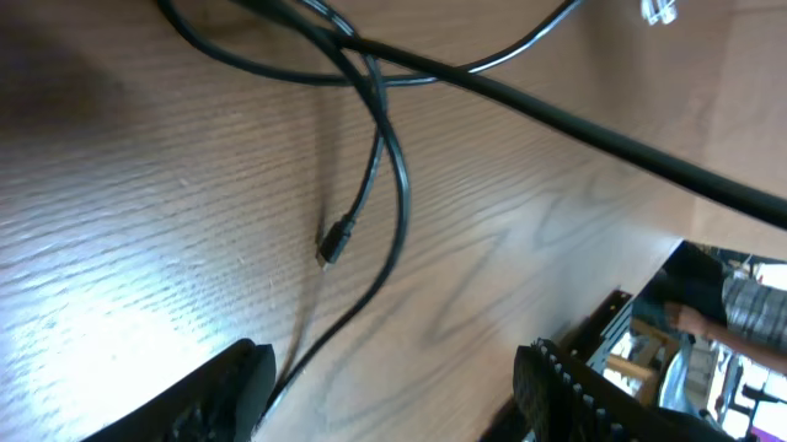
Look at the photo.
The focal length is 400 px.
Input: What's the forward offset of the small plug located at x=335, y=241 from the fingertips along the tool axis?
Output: 10 cm
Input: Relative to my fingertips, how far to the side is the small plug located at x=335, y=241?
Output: Left 3 cm
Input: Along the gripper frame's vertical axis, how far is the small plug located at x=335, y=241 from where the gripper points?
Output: Down 2 cm
